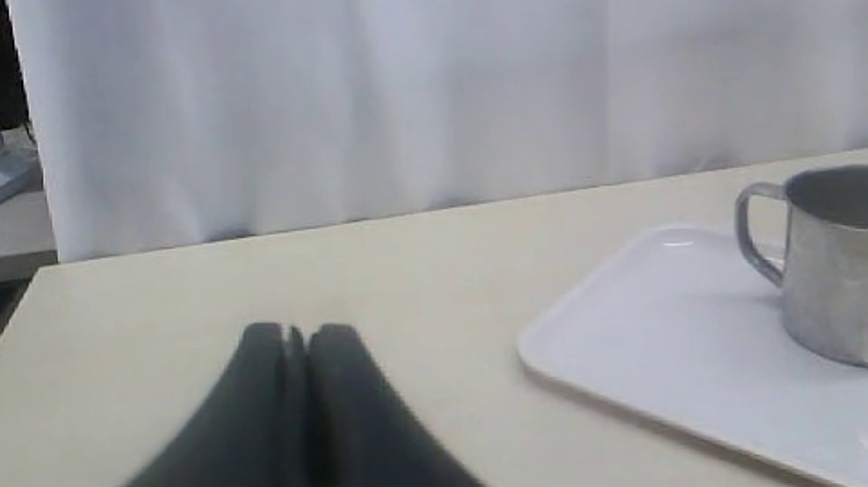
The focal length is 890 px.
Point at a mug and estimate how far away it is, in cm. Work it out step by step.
Pixel: (836, 276)
Edges: (814, 170), (814, 350)
Size in the image = 350 − 170 = 180 px
Physical size ≈ 9.8 cm
Distance = focal length × physical size / size in the image = 890 × 9.8 / 180 = 48.5 cm
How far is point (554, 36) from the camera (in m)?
0.661
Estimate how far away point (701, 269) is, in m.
0.575
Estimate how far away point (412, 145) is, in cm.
69.9
